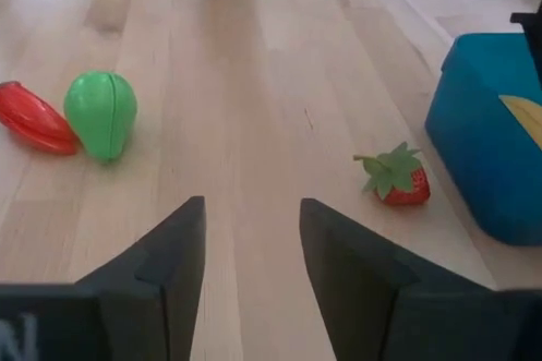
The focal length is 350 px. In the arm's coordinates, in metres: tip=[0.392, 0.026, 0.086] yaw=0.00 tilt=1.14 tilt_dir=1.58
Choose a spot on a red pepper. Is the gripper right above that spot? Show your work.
Red pepper: pixel (19, 109)
Going straight down, the gripper lands at: (242, 331)
Error right in the image ~ -0.156 m
Error up in the image ~ 0.143 m
Image right, in the arm's axes = (cos(yaw), sin(yaw)) = (cos(0.00), sin(0.00)) = (1.000, 0.000)
Image up, in the arm's axes = (-sin(yaw), cos(yaw)) = (0.000, 1.000)
Move = error right * image right + error up * image up = -0.156 * (1.000, 0.000) + 0.143 * (0.000, 1.000) = (-0.156, 0.143) m
Target = tip + move = (0.392, 0.026) + (-0.156, 0.143) = (0.236, 0.169) m
Distance to move = sqrt((-0.156)**2 + 0.143**2) = 0.212 m
Lined up (within 0.02 m)? 0.212 >= 0.02, so no
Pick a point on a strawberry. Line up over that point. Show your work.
Strawberry: pixel (395, 169)
Going straight down, the gripper lands at: (242, 331)
Error right in the image ~ 0.096 m
Error up in the image ~ 0.084 m
Image right, in the arm's axes = (cos(yaw), sin(yaw)) = (cos(0.00), sin(0.00)) = (1.000, 0.000)
Image up, in the arm's axes = (-sin(yaw), cos(yaw)) = (0.000, 1.000)
Move = error right * image right + error up * image up = 0.096 * (1.000, 0.000) + 0.084 * (0.000, 1.000) = (0.096, 0.084) m
Target = tip + move = (0.392, 0.026) + (0.096, 0.084) = (0.488, 0.110) m
Distance to move = sqrt(0.096**2 + 0.084**2) = 0.128 m
Lined up to begin with (within 0.02 m)? 0.128 >= 0.02, so no
